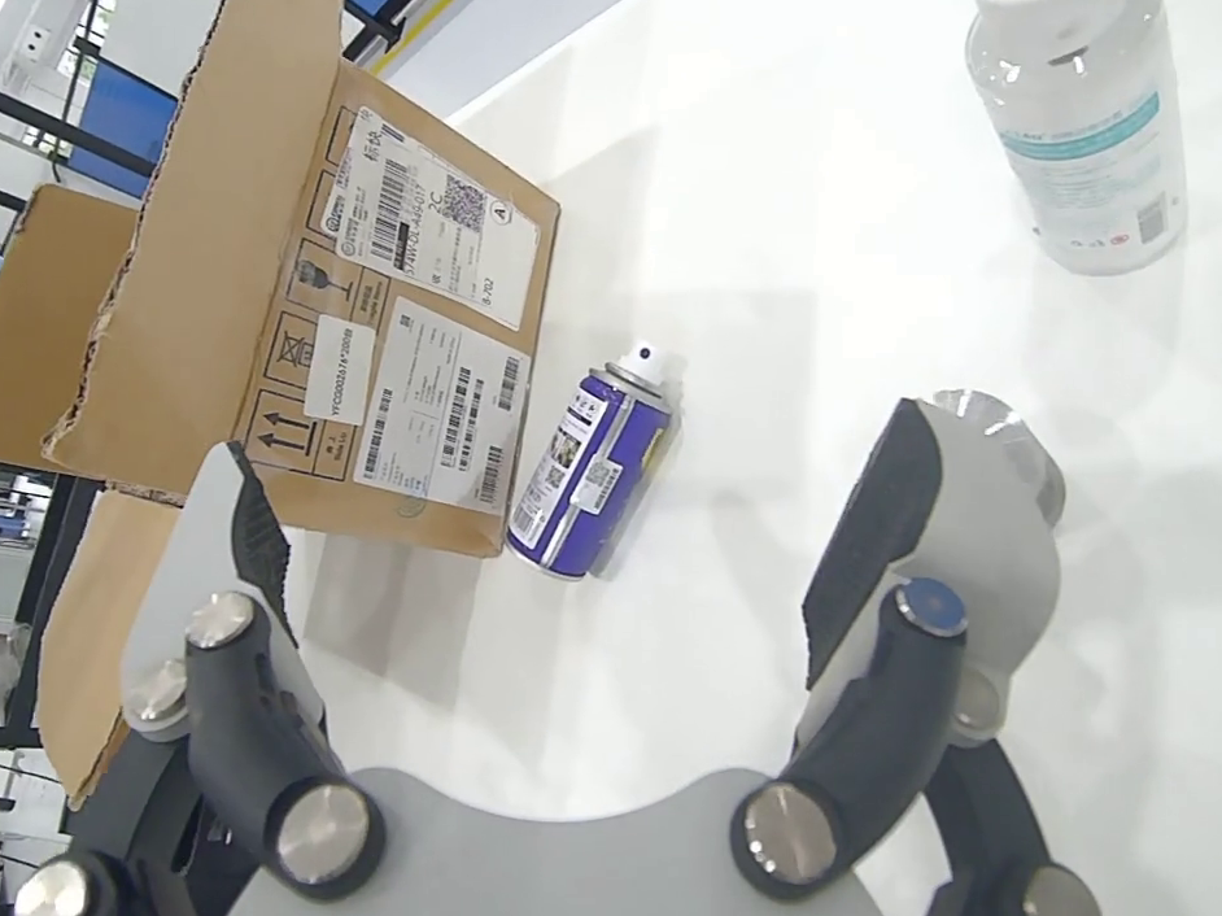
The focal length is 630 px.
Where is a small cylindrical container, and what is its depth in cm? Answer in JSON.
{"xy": [574, 505], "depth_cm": 28.2}
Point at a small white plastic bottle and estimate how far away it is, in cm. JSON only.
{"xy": [1069, 43], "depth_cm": 12.7}
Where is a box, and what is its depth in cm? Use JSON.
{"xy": [331, 277], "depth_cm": 30.4}
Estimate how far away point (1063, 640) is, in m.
0.178
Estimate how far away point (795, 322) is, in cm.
27.3
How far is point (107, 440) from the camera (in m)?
0.171
